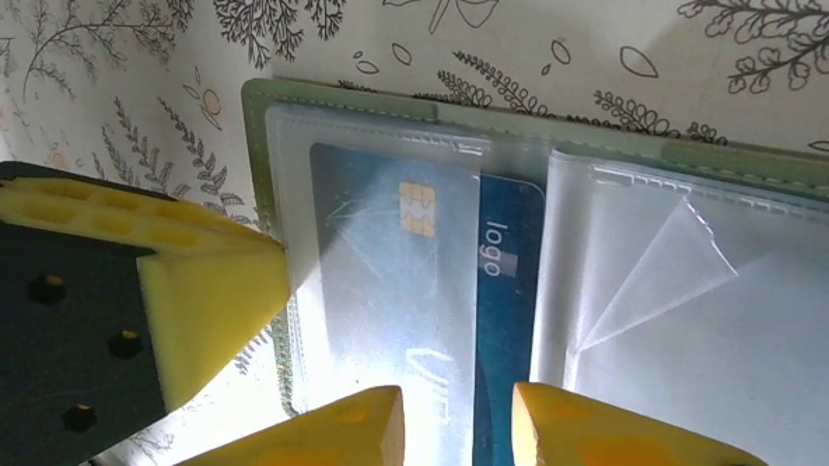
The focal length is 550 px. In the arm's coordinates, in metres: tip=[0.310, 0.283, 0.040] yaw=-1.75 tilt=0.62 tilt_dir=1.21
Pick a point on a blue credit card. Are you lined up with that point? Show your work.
Blue credit card: at (504, 329)
Where the gripper would land if it went straight down: (519, 349)
Gap right in the image ≈ -0.004 m
Gap up in the image ≈ 0.003 m
Image right, in the arm's axes = (cos(yaw), sin(yaw)) = (cos(-1.75), sin(-1.75)) = (-0.178, -0.984)
Image up, in the arm's axes = (-sin(yaw), cos(yaw)) = (0.984, -0.178)
Move = gap right × image right + gap up × image up = -0.004 × (-0.178, -0.984) + 0.003 × (0.984, -0.178) = (0.004, 0.003) m
New position = tip + move = (0.310, 0.283) + (0.004, 0.003) = (0.314, 0.286) m
Distance to move = √(0.004² + 0.003²) = 0.005 m
Lined up (within 0.02 m)? 0.005 < 0.02, so yes
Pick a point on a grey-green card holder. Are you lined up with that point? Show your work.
Grey-green card holder: at (261, 118)
Where the gripper would land if it went straight down: (519, 349)
Gap right in the image ≈ -0.079 m
Gap up in the image ≈ 0.039 m
Image right, in the arm's axes = (cos(yaw), sin(yaw)) = (cos(-1.75), sin(-1.75)) = (-0.178, -0.984)
Image up, in the arm's axes = (-sin(yaw), cos(yaw)) = (0.984, -0.178)
Move = gap right × image right + gap up × image up = -0.079 × (-0.178, -0.984) + 0.039 × (0.984, -0.178) = (0.052, 0.071) m
New position = tip + move = (0.310, 0.283) + (0.052, 0.071) = (0.362, 0.354) m
Distance to move = √(0.052² + 0.071²) = 0.088 m
Lined up (within 0.02 m)? 0.088 ≥ 0.02, so no
